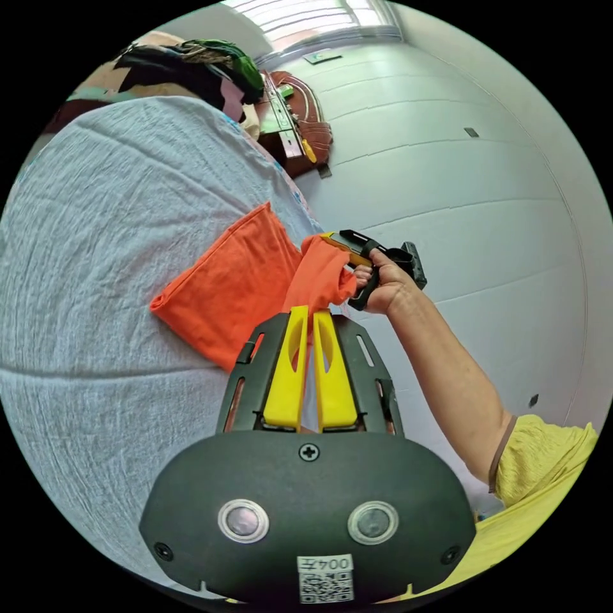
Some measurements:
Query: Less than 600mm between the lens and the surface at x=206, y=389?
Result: Yes.
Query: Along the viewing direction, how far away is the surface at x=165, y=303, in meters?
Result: About 0.180m.
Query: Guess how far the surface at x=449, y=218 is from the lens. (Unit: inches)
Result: About 41.9in from the camera.
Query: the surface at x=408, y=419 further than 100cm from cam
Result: Yes.
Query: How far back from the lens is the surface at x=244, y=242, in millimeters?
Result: It's about 369mm away.
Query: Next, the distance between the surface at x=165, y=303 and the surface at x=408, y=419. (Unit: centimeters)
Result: ~191.2cm
